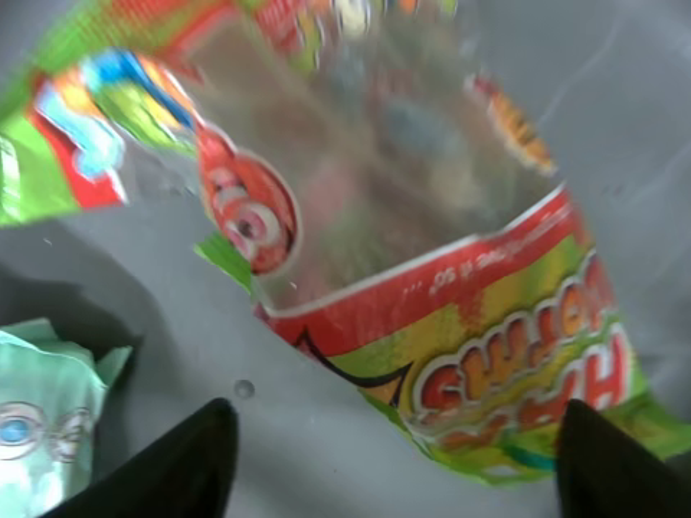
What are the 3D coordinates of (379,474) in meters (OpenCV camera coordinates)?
(0.011, 0.071, 0.153)

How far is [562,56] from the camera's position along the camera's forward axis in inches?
5.06

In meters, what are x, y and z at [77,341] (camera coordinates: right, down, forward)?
(-0.088, 0.027, 0.162)

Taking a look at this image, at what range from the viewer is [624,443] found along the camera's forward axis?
0.229 feet

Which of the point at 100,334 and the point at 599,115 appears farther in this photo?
the point at 100,334

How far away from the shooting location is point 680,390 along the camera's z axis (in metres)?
0.132

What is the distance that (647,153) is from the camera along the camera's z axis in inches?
5.05

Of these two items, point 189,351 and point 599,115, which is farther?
point 189,351

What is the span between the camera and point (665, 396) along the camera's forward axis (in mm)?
133

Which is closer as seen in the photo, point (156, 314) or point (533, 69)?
point (533, 69)

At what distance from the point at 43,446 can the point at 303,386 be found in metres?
0.071

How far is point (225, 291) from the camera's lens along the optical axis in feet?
0.500

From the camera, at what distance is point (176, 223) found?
0.501ft

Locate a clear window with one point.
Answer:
(403, 245)

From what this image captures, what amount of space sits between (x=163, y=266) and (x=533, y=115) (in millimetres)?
123

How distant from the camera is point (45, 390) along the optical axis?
0.451ft

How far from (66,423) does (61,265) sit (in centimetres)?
5.2

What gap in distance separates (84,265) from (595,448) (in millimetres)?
154
